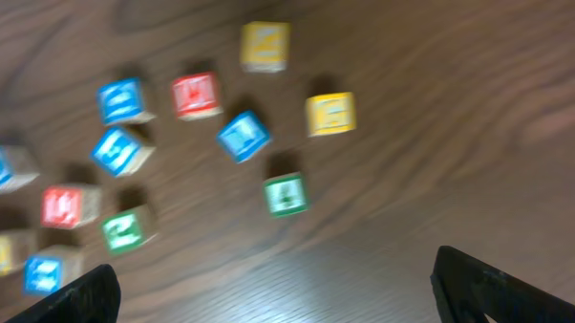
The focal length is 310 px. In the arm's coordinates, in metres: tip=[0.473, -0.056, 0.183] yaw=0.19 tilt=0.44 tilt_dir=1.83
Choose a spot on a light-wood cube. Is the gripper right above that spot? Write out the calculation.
Light-wood cube: at (0, 249)
Going straight down, the gripper lands at: (273, 216)
Error right in the picture ≈ -0.233 m
Error up in the picture ≈ -0.033 m
Picture right, in the arm's axes = (cos(yaw), sin(yaw)) = (cos(0.19), sin(0.19)) = (0.982, 0.189)
Picture up, in the arm's axes = (-sin(yaw), cos(yaw)) = (-0.189, 0.982)
Move = error right * picture right + error up * picture up = -0.233 * (0.982, 0.189) + (-0.033) * (-0.189, 0.982) = (-0.223, -0.076) m
Goal = tip + move = (0.473, -0.056) + (-0.223, -0.076) = (0.250, -0.132) m
Length of the move = sqrt((-0.223)^2 + (-0.076)^2) = 0.236 m
Lined up (within 0.02 m)? 0.236 >= 0.02, so no
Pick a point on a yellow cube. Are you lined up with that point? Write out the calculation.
Yellow cube: at (331, 118)
Going straight down, the gripper lands at: (273, 216)
Error right in the picture ≈ 0.047 m
Error up in the picture ≈ 0.081 m
Picture right, in the arm's axes = (cos(yaw), sin(yaw)) = (cos(0.19), sin(0.19)) = (0.982, 0.189)
Picture up, in the arm's axes = (-sin(yaw), cos(yaw)) = (-0.189, 0.982)
Move = error right * picture right + error up * picture up = 0.047 * (0.982, 0.189) + 0.081 * (-0.189, 0.982) = (0.031, 0.088) m
Goal = tip + move = (0.473, -0.056) + (0.031, 0.088) = (0.504, 0.032) m
Length of the move = sqrt(0.031^2 + 0.088^2) = 0.093 m
Lined up (within 0.02 m)? 0.093 >= 0.02, so no
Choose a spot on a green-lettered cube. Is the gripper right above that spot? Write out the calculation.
Green-lettered cube: at (285, 190)
Going straight down, the gripper lands at: (273, 216)
Error right in the picture ≈ 0.009 m
Error up in the picture ≈ 0.022 m
Picture right, in the arm's axes = (cos(yaw), sin(yaw)) = (cos(0.19), sin(0.19)) = (0.982, 0.189)
Picture up, in the arm's axes = (-sin(yaw), cos(yaw)) = (-0.189, 0.982)
Move = error right * picture right + error up * picture up = 0.009 * (0.982, 0.189) + 0.022 * (-0.189, 0.982) = (0.005, 0.023) m
Goal = tip + move = (0.473, -0.056) + (0.005, 0.023) = (0.478, -0.033) m
Length of the move = sqrt(0.005^2 + 0.023^2) = 0.024 m
Lined up (within 0.02 m)? 0.024 >= 0.02, so no
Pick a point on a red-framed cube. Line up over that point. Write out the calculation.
Red-framed cube: at (194, 87)
Going straight down, the gripper lands at: (273, 216)
Error right in the picture ≈ -0.065 m
Error up in the picture ≈ 0.105 m
Picture right, in the arm's axes = (cos(yaw), sin(yaw)) = (cos(0.19), sin(0.19)) = (0.982, 0.189)
Picture up, in the arm's axes = (-sin(yaw), cos(yaw)) = (-0.189, 0.982)
Move = error right * picture right + error up * picture up = -0.065 * (0.982, 0.189) + 0.105 * (-0.189, 0.982) = (-0.084, 0.091) m
Goal = tip + move = (0.473, -0.056) + (-0.084, 0.091) = (0.389, 0.035) m
Length of the move = sqrt((-0.084)^2 + 0.091^2) = 0.124 m
Lined up to begin with (within 0.02 m)? 0.124 >= 0.02, so no
